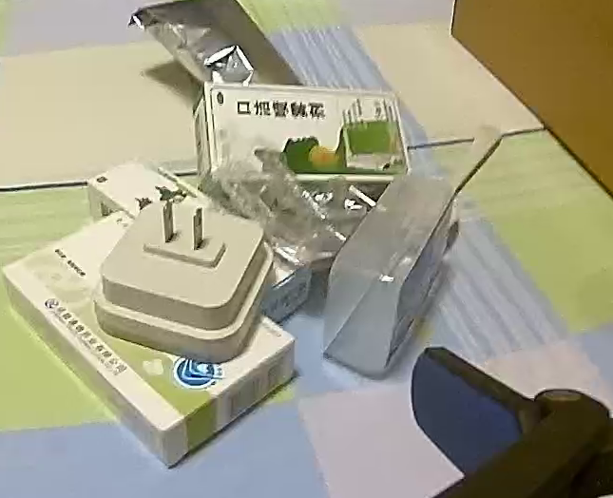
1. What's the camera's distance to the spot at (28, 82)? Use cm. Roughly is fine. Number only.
47
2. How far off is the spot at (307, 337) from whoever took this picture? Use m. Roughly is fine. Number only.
0.32
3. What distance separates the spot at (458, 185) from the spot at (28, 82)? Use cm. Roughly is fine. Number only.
30
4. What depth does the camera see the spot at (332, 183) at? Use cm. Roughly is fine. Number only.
36
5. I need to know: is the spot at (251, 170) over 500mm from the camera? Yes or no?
No.
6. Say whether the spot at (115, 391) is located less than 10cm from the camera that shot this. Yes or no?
No.
